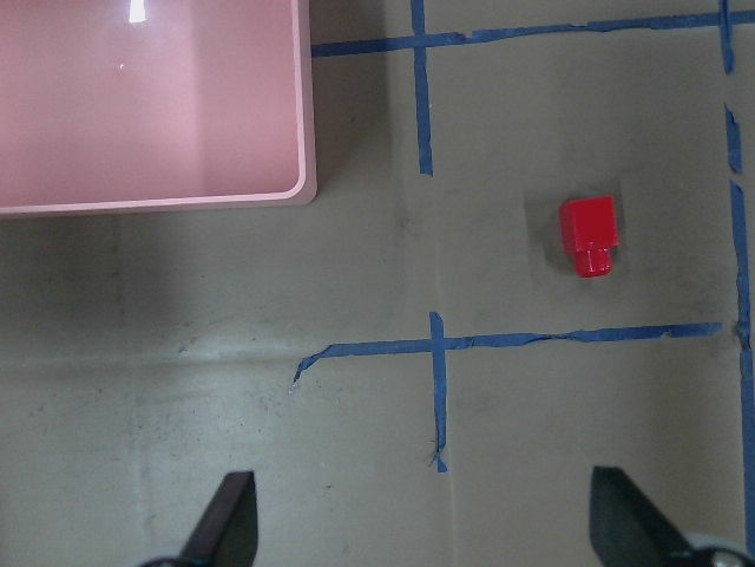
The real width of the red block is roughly 40 mm.
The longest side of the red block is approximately 56 mm.
